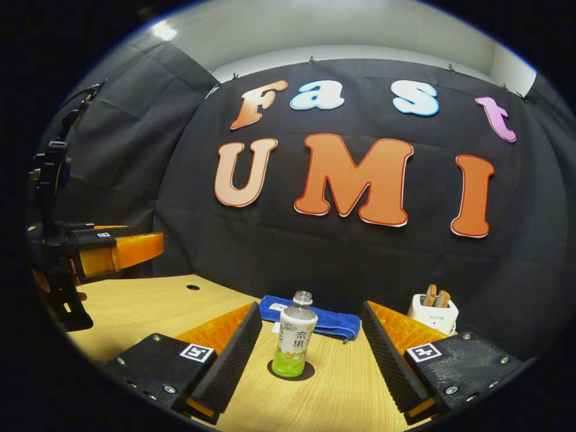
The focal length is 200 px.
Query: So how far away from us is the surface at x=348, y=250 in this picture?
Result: Approximately 53.0 centimetres.
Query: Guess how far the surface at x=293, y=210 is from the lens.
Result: Approximately 60.8 centimetres.
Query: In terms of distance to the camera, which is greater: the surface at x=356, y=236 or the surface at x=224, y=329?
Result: The surface at x=356, y=236.
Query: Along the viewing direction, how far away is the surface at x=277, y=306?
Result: Approximately 53.6 centimetres.
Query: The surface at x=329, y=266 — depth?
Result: Approximately 54.9 centimetres.
